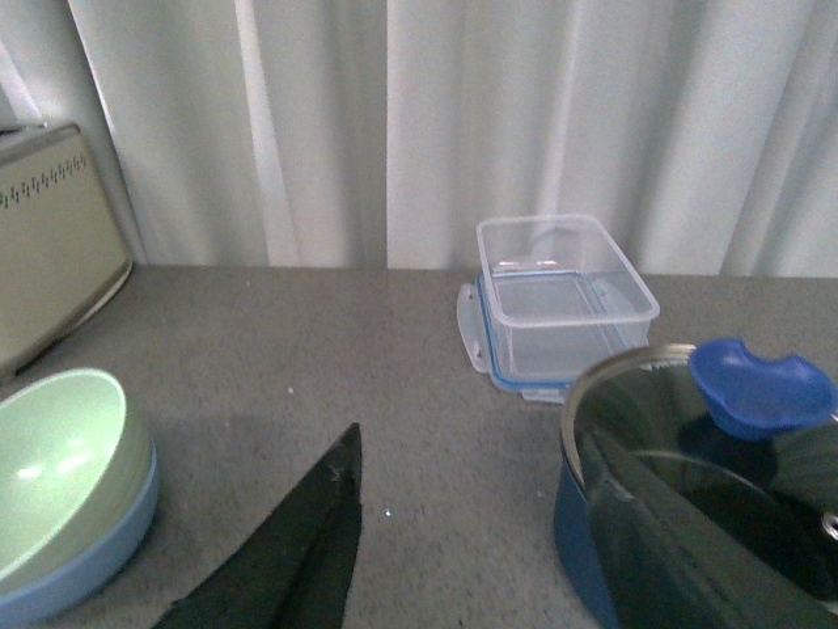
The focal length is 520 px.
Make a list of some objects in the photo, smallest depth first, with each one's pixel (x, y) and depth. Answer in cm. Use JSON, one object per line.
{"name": "blue plastic object", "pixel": [749, 397], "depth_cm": 23.2}
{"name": "light blue bowl", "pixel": [62, 589], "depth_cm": 26.0}
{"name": "light green bowl", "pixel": [75, 456], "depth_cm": 34.3}
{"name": "white curtain", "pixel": [702, 135], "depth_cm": 51.7}
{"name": "beige metal box", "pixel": [63, 252], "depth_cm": 51.7}
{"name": "clear plastic container", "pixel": [561, 298], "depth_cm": 55.8}

